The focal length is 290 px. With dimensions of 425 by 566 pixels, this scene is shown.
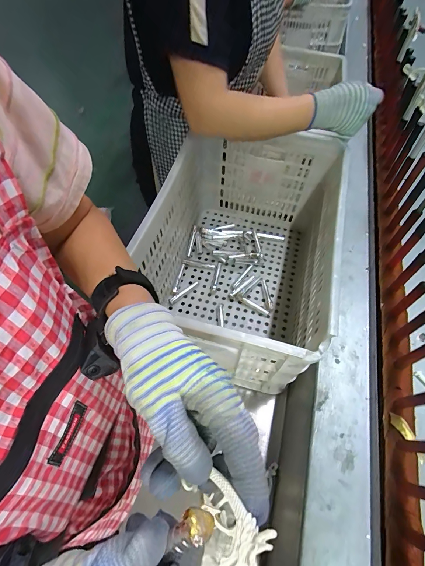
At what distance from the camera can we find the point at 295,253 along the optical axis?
826 mm

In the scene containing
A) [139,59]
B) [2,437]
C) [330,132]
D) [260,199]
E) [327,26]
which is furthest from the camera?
[327,26]

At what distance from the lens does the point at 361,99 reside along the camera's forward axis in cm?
52.1

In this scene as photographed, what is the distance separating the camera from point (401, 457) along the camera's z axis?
373 mm

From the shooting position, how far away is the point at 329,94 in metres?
0.54

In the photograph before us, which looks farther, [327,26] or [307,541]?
[327,26]

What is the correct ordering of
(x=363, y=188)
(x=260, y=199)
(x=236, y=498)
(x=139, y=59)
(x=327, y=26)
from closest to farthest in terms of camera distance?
(x=236, y=498) < (x=139, y=59) < (x=363, y=188) < (x=260, y=199) < (x=327, y=26)

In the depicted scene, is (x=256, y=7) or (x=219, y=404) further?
(x=256, y=7)

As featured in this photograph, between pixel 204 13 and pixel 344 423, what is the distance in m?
0.64

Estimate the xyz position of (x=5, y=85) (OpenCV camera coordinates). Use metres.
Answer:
(-0.145, -0.138, 0.219)

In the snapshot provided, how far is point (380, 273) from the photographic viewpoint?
1.846 ft

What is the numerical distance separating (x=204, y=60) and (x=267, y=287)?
1.600 ft

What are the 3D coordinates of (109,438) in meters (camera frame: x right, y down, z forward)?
(-0.119, 0.183, 0.330)

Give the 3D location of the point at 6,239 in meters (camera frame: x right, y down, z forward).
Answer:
(-0.142, -0.029, 0.207)

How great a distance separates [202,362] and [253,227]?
2.389 ft

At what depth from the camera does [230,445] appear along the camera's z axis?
17.4cm

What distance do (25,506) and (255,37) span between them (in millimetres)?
724

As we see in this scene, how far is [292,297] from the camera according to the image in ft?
2.44

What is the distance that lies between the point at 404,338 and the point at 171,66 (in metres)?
0.60

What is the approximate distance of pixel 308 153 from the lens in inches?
27.60

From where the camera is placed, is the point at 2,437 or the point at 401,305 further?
the point at 401,305

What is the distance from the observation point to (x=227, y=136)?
58.8 centimetres

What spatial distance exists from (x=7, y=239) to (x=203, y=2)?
43.9 cm
